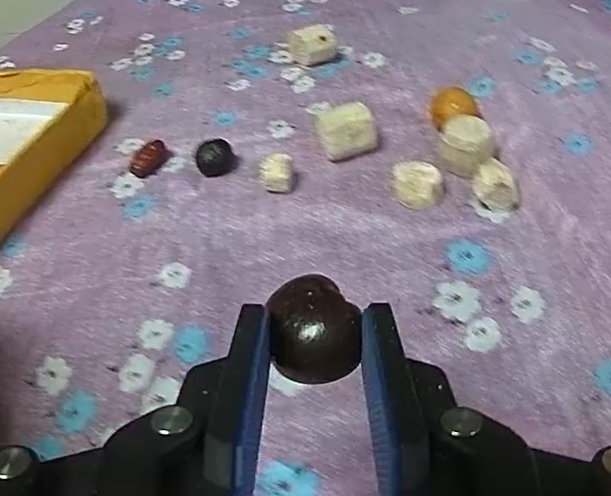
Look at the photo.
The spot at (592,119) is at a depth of 32.0 centimeters.
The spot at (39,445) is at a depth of 20.2 centimeters.
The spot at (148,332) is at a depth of 24.5 centimeters.
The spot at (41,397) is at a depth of 22.0 centimeters.
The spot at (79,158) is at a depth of 36.4 centimeters.
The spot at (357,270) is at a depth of 26.0 centimeters.
